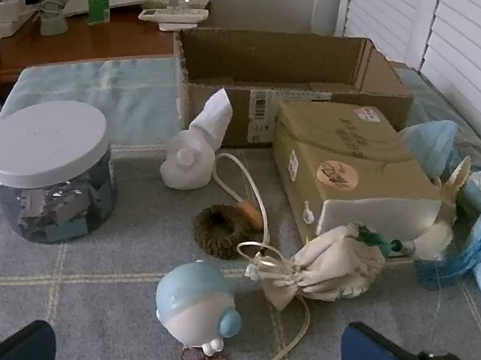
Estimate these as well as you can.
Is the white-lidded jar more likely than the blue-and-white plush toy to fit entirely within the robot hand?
no
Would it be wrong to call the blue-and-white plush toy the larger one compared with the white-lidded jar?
yes
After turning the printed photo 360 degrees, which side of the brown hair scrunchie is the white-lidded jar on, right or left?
left
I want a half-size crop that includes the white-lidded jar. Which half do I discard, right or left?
right
